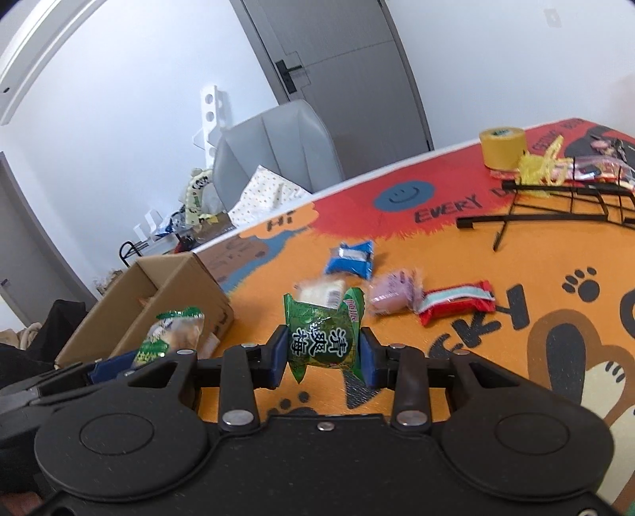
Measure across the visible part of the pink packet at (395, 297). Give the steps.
Actual size ≈ 3.9 cm
Endpoints: (392, 271), (397, 312)
Size in the image = sqrt((397 - 392)^2 + (312 - 271)^2) = 41 px
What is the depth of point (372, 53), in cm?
153.6
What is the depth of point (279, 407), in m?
0.23
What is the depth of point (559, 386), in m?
0.15
